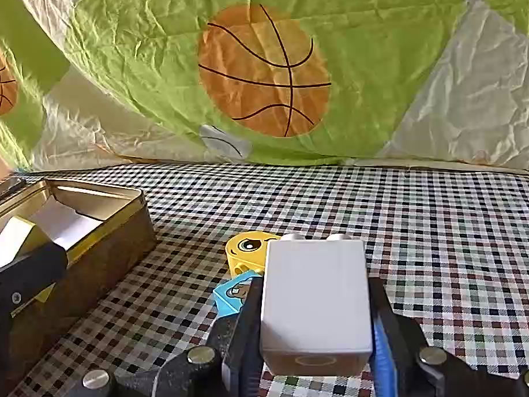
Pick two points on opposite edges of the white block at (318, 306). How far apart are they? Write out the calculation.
Actual size ≈ 3.1 cm
Edges: (262, 306), (368, 306)
Size in the image = 368 - 262 = 106 px
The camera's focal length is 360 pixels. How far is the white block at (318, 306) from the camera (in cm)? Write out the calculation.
Depth = focal length · actual size / size in the image = 360 · 3.1 / 106 = 10.5 cm
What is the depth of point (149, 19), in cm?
35.9
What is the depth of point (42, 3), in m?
0.350
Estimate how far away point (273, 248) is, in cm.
11.0
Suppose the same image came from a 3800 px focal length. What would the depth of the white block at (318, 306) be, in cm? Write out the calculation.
Depth = focal length · actual size / size in the image = 3800 · 3.1 / 106 = 111.1 cm
